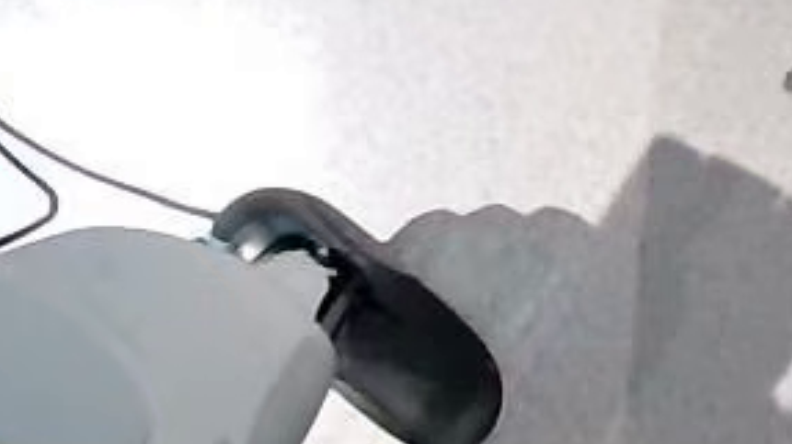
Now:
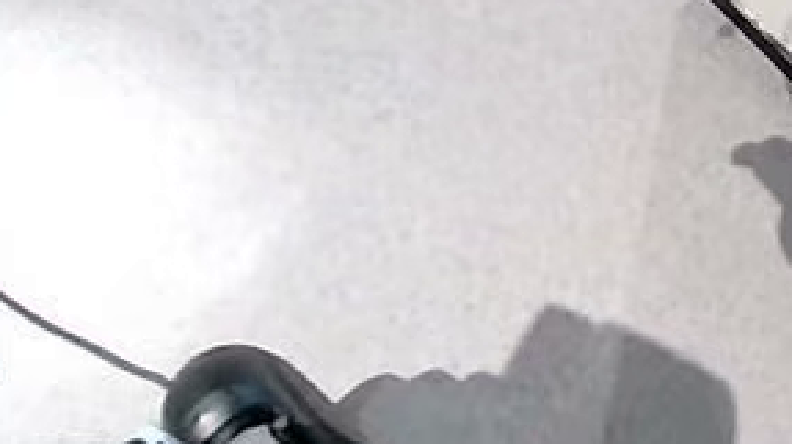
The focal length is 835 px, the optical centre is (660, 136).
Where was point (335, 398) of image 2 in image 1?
[379, 235]
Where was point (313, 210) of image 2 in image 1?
[329, 60]
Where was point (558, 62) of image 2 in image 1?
out of view
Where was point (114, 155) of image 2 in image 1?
[131, 20]
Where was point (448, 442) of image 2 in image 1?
[488, 268]
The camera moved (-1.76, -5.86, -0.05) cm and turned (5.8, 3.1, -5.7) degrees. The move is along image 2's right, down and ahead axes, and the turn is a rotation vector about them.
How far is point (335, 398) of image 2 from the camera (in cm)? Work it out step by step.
Match in image 1: (379, 235)
Lens distortion: small
With the camera's turn undone = (379, 235) rotated by (-5.8, -3.1, 5.7) degrees = (310, 293)
Parallax in y = 293 - 398 = -105 px
Pixels from centre = 293 - 136 = 157 px
Depth = (focal length × move down - pixels from centre × move ahead) / parallax = (835 × (-5.86) - 157 × (-0.05)) / (-105) = (-4893.1 - (-7.85)) / (-105) = -4885.25 / (-105) = 46.5 cm
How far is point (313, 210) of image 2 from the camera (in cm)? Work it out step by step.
Match in image 1: (329, 60)
Lens distortion: small
With the camera's turn undone = (329, 60) rotated by (-5.8, -3.1, 5.7) degrees = (283, 109)
Parallax in y = 109 - 210 = -101 px
Pixels from centre = 109 - 136 = -27 px
Depth = (focal length × move down - pixels from centre × move ahead) / parallax = (835 × (-5.86) - (-27) × (-0.05)) / (-101) = (-4893.1 - 1.35) / (-101) = -4894.45 / (-101) = 48.5 cm
